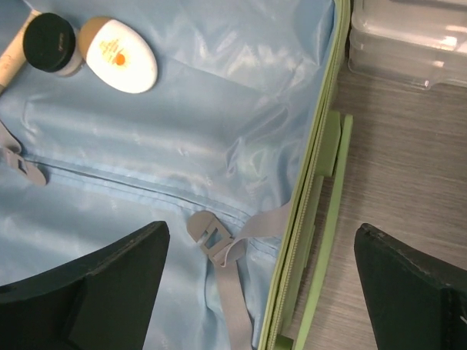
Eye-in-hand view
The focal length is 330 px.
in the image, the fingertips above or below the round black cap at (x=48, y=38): below
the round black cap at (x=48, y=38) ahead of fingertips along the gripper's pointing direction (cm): 27.2
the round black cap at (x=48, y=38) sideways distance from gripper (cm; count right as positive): -23.1
